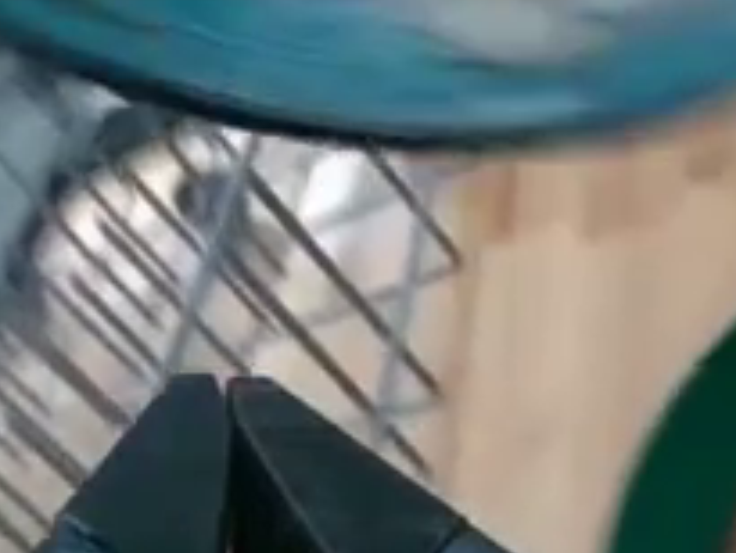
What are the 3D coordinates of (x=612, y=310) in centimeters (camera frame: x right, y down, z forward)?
(8.4, 1.2, 44.7)

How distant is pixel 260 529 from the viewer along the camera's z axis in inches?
3.47

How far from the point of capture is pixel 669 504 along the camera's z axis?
324 millimetres

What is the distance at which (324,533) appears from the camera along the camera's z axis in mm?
75

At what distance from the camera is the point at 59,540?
2.78 inches

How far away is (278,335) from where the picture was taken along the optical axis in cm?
56.5

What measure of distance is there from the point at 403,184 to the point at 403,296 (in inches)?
3.43

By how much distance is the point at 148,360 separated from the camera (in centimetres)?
62.0

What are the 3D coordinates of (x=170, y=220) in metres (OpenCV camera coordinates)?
(-0.126, -0.035, 0.726)

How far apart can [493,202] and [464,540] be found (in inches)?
18.51

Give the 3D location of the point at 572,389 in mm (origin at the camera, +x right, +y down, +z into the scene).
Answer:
(68, 39, 431)

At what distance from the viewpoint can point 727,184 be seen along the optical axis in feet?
1.504

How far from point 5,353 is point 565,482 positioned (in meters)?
0.456

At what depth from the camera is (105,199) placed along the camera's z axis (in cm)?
82.3

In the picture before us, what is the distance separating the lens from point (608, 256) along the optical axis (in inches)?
18.48
